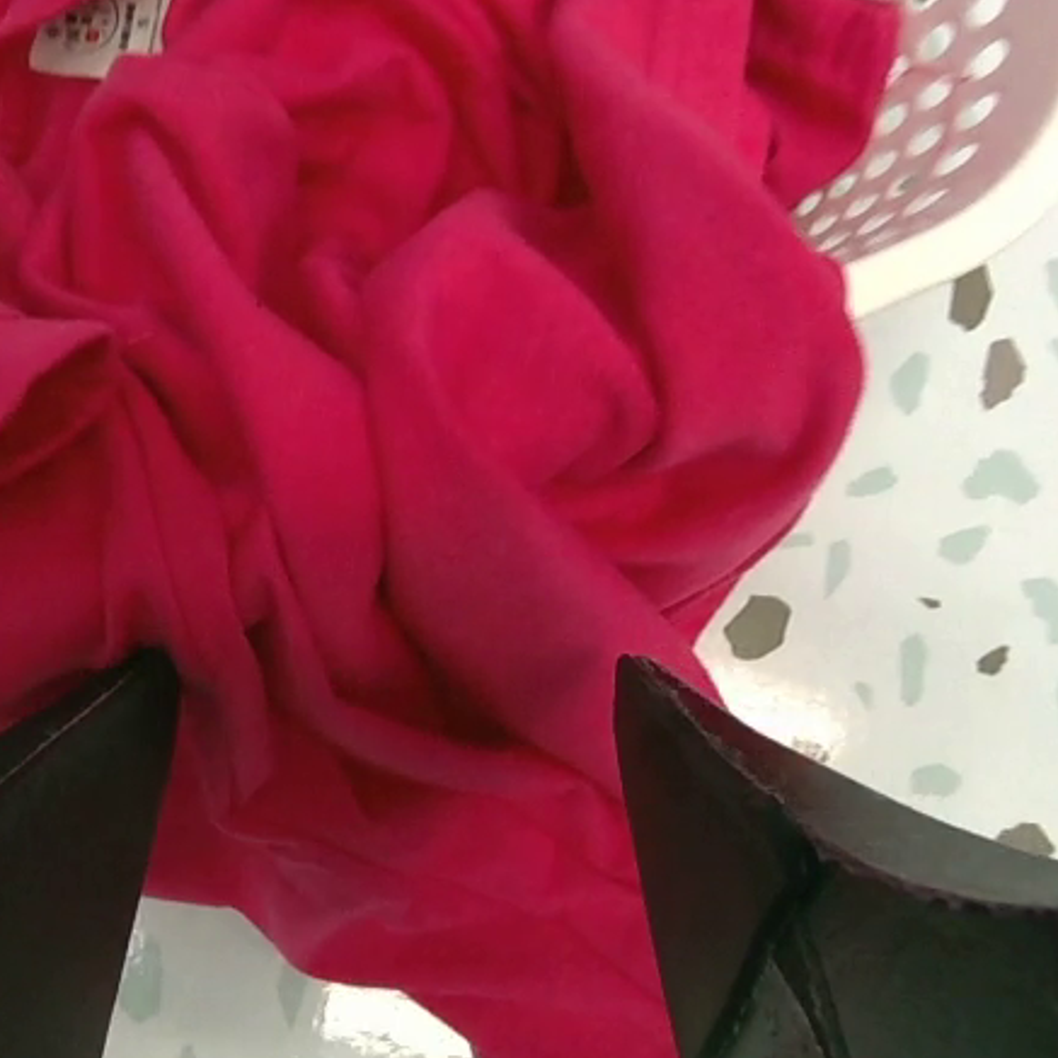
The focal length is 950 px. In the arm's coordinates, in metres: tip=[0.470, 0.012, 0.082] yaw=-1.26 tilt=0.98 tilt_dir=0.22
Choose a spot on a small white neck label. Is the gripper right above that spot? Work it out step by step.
Small white neck label: at (102, 25)
Going straight down, the gripper lands at: (391, 676)
Error right in the image ≈ -0.059 m
Error up in the image ≈ 0.137 m
Image right, in the arm's axes = (cos(yaw), sin(yaw)) = (cos(-1.26), sin(-1.26)) = (0.306, -0.952)
Image up, in the arm's axes = (-sin(yaw), cos(yaw)) = (0.952, 0.306)
Move = error right * image right + error up * image up = -0.059 * (0.306, -0.952) + 0.137 * (0.952, 0.306) = (0.112, 0.098) m
Goal = tip + move = (0.470, 0.012) + (0.112, 0.098) = (0.582, 0.110) m
Distance to move = sqrt(0.112^2 + 0.098^2) = 0.149 m
Lined up (within 0.02 m)? 0.149 >= 0.02, so no
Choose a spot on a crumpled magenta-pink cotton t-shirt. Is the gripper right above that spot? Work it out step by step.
Crumpled magenta-pink cotton t-shirt: at (381, 417)
Going straight down, the gripper lands at: (391, 676)
Error right in the image ≈ -0.004 m
Error up in the image ≈ 0.036 m
Image right, in the arm's axes = (cos(yaw), sin(yaw)) = (cos(-1.26), sin(-1.26)) = (0.306, -0.952)
Image up, in the arm's axes = (-sin(yaw), cos(yaw)) = (0.952, 0.306)
Move = error right * image right + error up * image up = -0.004 * (0.306, -0.952) + 0.036 * (0.952, 0.306) = (0.033, 0.015) m
Goal = tip + move = (0.470, 0.012) + (0.033, 0.015) = (0.503, 0.027) m
Distance to move = sqrt(0.033^2 + 0.015^2) = 0.036 m
Lined up (within 0.02 m)? 0.036 >= 0.02, so no
